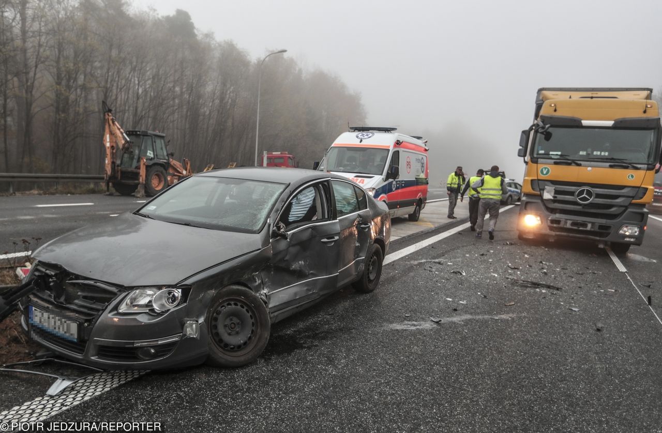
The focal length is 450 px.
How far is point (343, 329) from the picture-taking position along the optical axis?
431cm

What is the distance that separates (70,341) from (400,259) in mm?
5742

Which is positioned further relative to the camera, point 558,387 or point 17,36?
point 17,36

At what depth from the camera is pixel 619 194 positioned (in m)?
8.54

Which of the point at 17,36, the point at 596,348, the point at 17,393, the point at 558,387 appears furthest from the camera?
the point at 17,36

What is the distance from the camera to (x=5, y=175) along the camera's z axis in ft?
54.1

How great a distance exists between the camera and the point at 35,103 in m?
27.7

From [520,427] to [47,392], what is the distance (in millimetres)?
2922

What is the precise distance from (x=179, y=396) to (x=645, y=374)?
3629 millimetres

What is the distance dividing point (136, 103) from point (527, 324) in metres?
34.5

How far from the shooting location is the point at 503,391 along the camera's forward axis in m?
3.26

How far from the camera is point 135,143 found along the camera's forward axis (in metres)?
18.2

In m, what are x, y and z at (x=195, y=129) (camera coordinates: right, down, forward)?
(-12.28, -7.88, 40.84)

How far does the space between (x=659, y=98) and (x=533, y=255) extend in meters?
62.1

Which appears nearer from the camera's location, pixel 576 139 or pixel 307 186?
pixel 307 186

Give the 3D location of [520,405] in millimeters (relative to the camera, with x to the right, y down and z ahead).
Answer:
(1285, 1288, 3068)

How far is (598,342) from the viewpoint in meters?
4.36

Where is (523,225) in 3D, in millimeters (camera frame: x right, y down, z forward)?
(4104, 182, 9617)

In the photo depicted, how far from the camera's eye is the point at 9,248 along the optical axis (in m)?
6.98

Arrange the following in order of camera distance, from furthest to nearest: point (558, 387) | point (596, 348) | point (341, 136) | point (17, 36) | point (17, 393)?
point (17, 36) → point (341, 136) → point (596, 348) → point (558, 387) → point (17, 393)

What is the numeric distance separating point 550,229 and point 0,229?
10.7m

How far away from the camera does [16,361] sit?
3.14 metres
